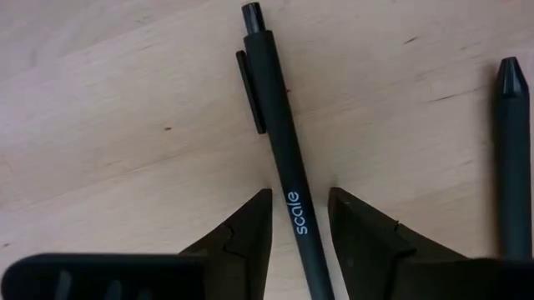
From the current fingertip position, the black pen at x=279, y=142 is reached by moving 0.6 centimetres to the left, 2.6 centimetres up and 0.6 centimetres back.
